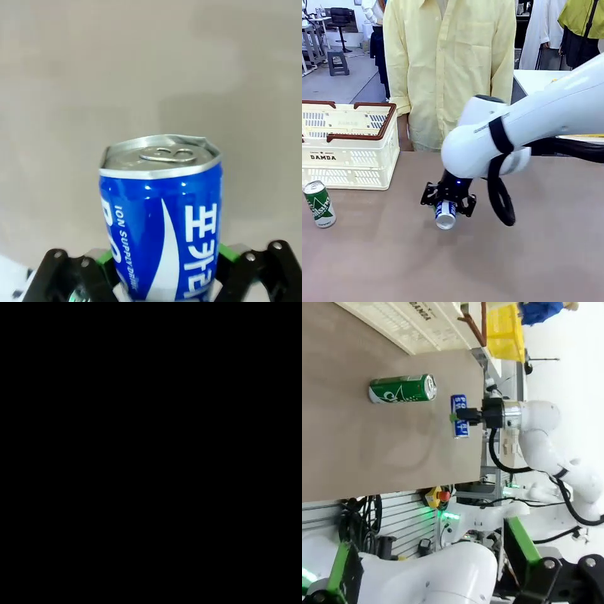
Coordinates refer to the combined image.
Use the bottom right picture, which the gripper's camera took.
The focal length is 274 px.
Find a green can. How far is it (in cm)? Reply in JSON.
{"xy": [402, 389], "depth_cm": 51.4}
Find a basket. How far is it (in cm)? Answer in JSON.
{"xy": [394, 305], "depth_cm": 45.3}
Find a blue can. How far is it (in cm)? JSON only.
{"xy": [461, 430], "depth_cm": 83.1}
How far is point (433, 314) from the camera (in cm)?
47.8
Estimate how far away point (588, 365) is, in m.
4.009
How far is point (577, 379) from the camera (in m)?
4.140
